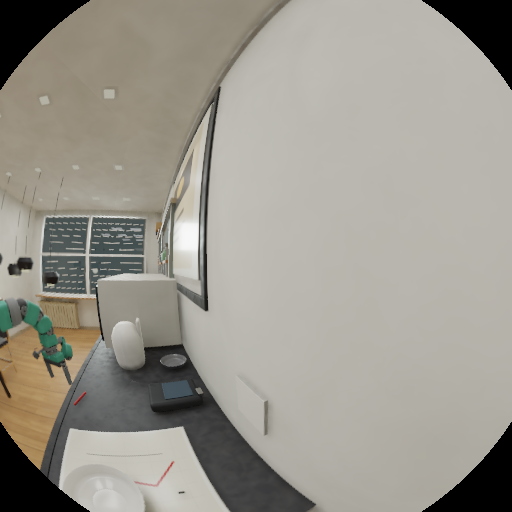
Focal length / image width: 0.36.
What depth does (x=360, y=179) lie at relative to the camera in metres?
0.20

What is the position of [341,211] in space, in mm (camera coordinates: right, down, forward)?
(115, -60, 224)

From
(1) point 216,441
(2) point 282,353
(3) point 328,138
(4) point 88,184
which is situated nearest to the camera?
(3) point 328,138

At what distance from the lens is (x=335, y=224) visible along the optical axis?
0.23 metres

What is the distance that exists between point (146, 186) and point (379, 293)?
3.52 metres

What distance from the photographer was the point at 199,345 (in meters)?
0.85

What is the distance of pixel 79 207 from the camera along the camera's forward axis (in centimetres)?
288.8

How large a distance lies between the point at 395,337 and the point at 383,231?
12.3 cm

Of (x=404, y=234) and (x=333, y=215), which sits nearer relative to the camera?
(x=404, y=234)

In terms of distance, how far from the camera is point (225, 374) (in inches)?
22.15

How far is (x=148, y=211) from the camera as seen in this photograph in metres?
4.06

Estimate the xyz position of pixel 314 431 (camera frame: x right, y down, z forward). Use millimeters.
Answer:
(110, 330, 220)

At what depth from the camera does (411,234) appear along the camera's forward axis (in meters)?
0.14

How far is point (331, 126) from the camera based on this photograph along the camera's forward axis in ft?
0.73

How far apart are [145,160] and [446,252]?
2.79m

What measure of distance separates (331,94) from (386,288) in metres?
0.32

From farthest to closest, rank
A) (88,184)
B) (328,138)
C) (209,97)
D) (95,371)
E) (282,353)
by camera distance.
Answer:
(88,184) > (209,97) > (95,371) > (282,353) > (328,138)

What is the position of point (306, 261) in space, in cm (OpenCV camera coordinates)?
(7.9, 0.9, 27.9)

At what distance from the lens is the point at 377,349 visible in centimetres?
16.8

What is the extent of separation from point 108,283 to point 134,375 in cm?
66.9

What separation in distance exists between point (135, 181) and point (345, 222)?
3311 millimetres

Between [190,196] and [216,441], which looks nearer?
[216,441]

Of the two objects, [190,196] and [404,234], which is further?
[190,196]
